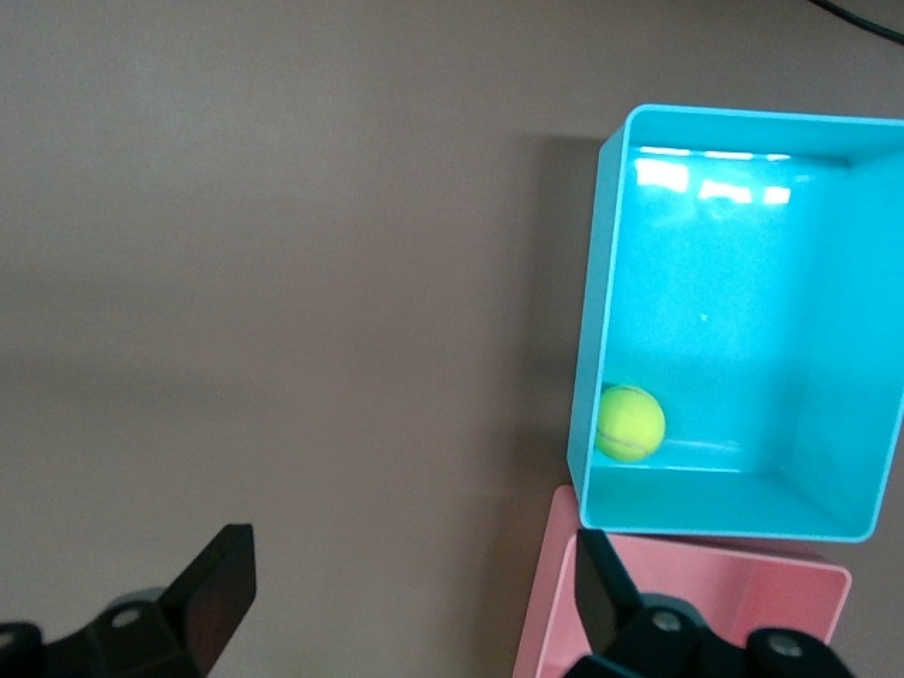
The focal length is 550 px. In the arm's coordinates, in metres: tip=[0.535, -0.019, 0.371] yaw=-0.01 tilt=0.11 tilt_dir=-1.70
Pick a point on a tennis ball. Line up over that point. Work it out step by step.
Tennis ball: at (630, 424)
Spot straight below the gripper: (444, 329)
Offset right in the picture ≈ 0.150 m
Offset up in the picture ≈ -0.070 m
Picture right, in the arm's axes = (cos(yaw), sin(yaw)) = (cos(-0.01), sin(-0.01)) = (1.000, -0.010)
Picture up, in the arm's axes = (-sin(yaw), cos(yaw)) = (0.010, 1.000)
Move = offset right · picture right + offset up · picture up = 0.150 · (1.000, -0.010) + (-0.070) · (0.010, 1.000) = (0.149, -0.072) m
Target = tip + move = (0.535, -0.019) + (0.149, -0.072) = (0.684, -0.091) m
Length of the move = √(0.149² + (-0.072)²) = 0.165 m
Lined up to begin with (within 0.02 m)? 0.165 ≥ 0.02, so no
